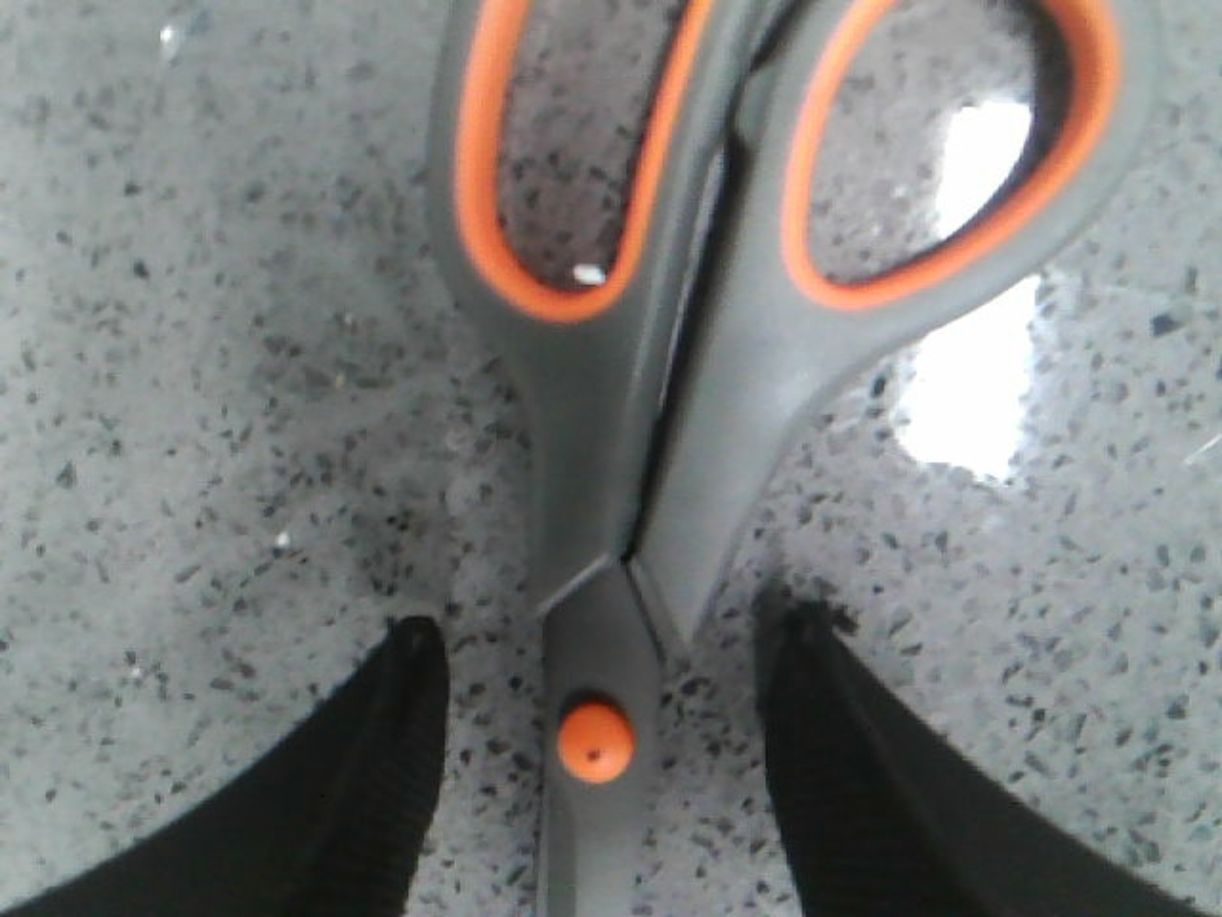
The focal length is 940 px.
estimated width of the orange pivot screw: 0.4 in
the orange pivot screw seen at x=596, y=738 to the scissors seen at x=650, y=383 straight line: 1.9 in
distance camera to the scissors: 4.6 in
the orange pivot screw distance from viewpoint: 4.9 in
